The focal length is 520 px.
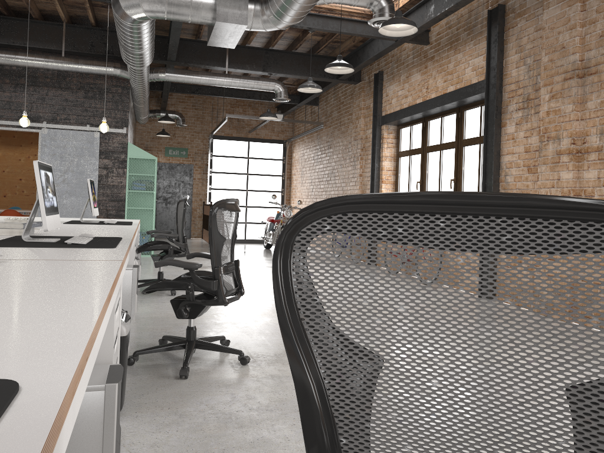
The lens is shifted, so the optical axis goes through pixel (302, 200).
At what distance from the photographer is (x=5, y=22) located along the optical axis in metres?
8.77

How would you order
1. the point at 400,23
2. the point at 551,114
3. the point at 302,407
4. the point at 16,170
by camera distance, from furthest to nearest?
the point at 16,170 → the point at 551,114 → the point at 400,23 → the point at 302,407

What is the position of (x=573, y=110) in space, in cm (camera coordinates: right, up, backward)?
(267, 88, -514)

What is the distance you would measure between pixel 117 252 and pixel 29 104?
7.60m

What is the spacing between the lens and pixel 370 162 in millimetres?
9944

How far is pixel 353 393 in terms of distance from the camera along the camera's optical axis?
772 millimetres

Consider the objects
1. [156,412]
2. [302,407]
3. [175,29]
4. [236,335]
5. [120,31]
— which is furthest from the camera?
[175,29]

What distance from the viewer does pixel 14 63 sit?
334 inches

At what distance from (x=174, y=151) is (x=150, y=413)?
12622mm

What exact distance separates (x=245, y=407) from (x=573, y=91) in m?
4.41

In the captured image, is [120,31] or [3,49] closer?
[120,31]

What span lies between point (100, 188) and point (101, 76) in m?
2.01

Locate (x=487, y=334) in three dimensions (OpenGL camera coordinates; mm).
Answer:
(1605, -1160, -4519)

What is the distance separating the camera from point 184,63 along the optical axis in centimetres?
954

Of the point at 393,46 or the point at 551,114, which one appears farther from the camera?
the point at 393,46

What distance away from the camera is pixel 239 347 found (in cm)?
383

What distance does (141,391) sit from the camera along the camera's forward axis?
287 centimetres

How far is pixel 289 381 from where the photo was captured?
123 inches

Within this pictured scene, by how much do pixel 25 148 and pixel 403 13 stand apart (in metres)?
10.4

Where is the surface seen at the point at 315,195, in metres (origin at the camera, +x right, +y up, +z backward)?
(0.33, 0.11, -13.18)

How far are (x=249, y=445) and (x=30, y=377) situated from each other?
1671 mm

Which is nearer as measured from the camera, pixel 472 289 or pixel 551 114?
pixel 472 289

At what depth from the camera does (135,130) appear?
1369 centimetres
